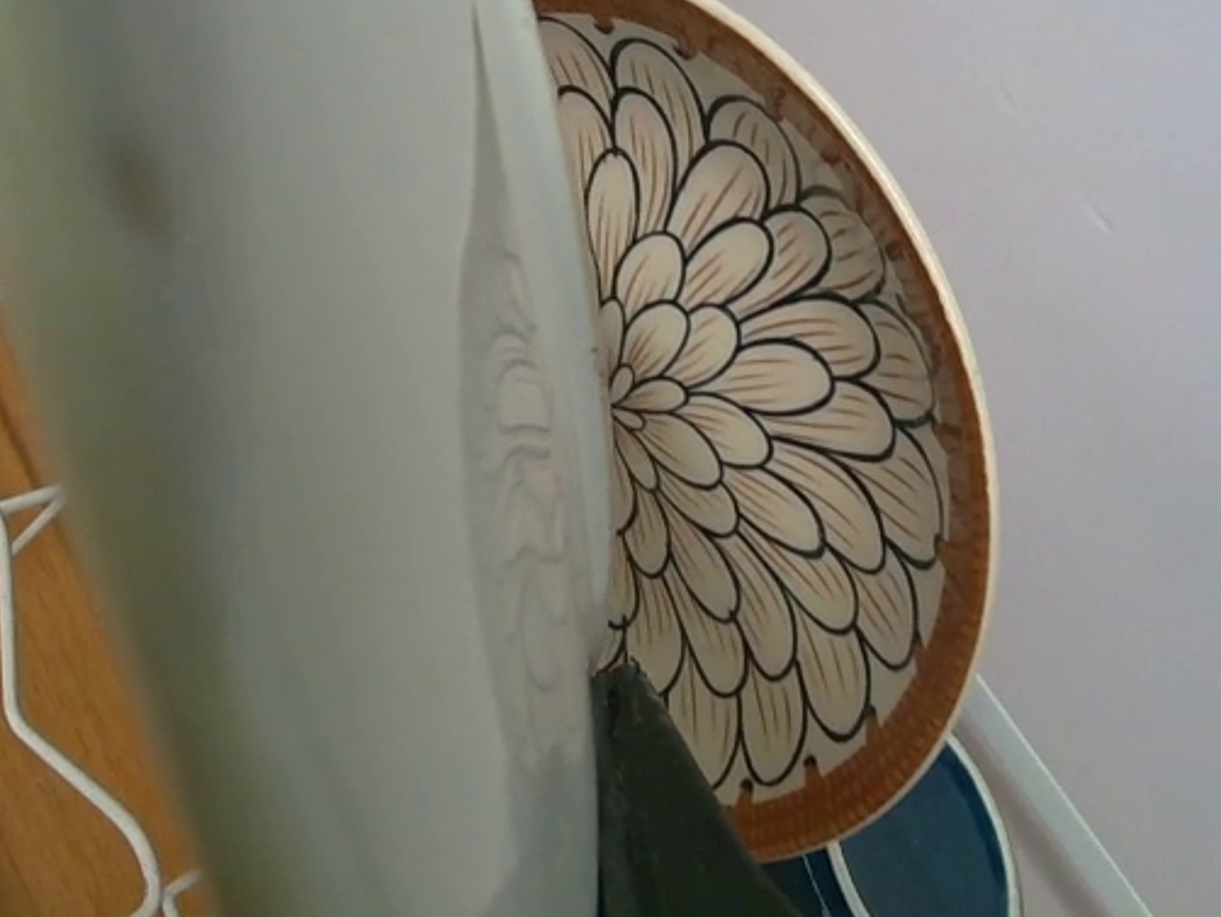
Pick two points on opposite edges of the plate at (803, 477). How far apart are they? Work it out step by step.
Physical span ~ 15.4 cm
Edges: (733, 16), (831, 839)
Apparent span = sqrt((831 - 733)**2 + (839 - 16)**2) = 829 px
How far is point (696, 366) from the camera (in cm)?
21.2
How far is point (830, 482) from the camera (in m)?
0.20
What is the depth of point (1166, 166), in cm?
26.8
